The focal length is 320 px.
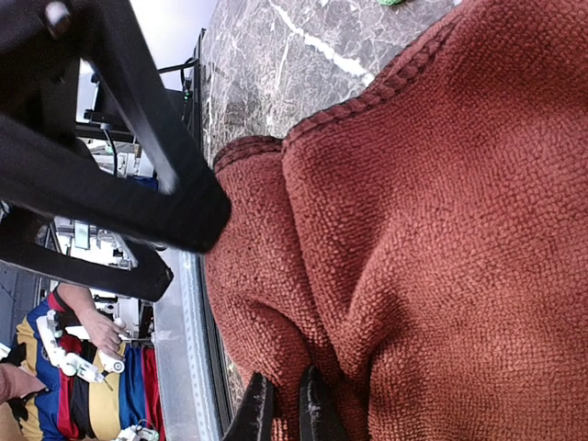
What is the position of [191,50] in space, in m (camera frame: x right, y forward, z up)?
(-0.191, 0.559, 0.349)

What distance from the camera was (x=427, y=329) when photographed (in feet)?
0.223

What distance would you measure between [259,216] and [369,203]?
3.4cm

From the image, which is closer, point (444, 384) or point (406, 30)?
point (444, 384)

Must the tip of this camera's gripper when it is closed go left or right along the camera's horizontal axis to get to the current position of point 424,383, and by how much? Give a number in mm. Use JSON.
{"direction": "right", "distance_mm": 35}

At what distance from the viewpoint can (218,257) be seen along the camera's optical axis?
0.334 ft

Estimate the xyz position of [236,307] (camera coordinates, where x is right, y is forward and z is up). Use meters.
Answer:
(-0.015, 0.093, -0.026)

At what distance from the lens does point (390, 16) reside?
0.103 m

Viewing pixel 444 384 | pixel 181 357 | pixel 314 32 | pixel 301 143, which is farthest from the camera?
pixel 181 357

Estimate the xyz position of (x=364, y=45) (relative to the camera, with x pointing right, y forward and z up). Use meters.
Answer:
(0.033, 0.116, 0.074)

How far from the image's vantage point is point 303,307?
0.084 metres

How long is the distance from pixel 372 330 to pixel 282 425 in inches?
1.46

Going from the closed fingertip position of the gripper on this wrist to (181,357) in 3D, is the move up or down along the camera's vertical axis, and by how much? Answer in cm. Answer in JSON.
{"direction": "down", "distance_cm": 12.6}

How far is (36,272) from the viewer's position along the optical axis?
0.090m

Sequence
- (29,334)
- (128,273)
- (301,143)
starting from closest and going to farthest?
(301,143)
(128,273)
(29,334)

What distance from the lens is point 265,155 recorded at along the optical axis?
0.104 m

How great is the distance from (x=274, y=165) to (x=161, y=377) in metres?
0.663

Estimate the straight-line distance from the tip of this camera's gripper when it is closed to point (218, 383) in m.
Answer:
0.186

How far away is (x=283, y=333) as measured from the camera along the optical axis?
0.084 meters

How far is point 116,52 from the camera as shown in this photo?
6.1cm

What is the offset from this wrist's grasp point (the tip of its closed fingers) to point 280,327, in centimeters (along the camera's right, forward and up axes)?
(-0.2, -0.8, 2.2)

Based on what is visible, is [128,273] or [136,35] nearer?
[136,35]

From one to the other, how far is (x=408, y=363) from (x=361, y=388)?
1.6cm

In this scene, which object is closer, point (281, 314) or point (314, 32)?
point (281, 314)

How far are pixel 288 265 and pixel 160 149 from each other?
4.6 cm

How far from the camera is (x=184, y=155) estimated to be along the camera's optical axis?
0.233ft

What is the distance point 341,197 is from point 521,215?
43mm
